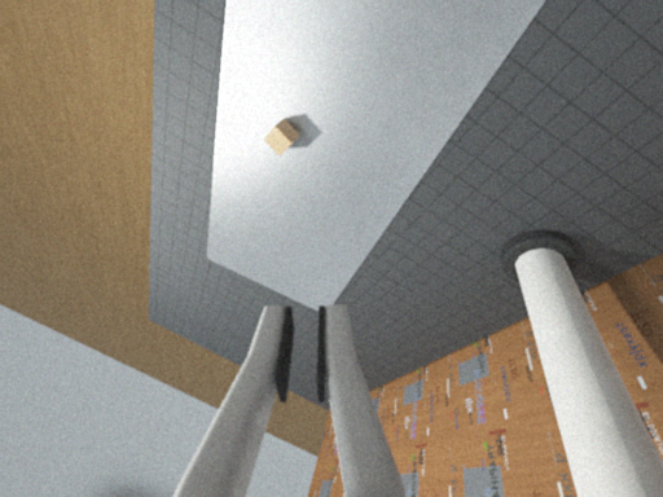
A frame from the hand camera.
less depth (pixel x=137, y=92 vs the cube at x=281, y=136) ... The cube at x=281, y=136.
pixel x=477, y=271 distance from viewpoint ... 18.5 inches.
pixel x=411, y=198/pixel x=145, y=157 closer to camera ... Pixel x=411, y=198.
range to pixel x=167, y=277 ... 29.7 inches.
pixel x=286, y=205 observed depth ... 19.2 inches.
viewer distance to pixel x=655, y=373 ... 12.9 inches.
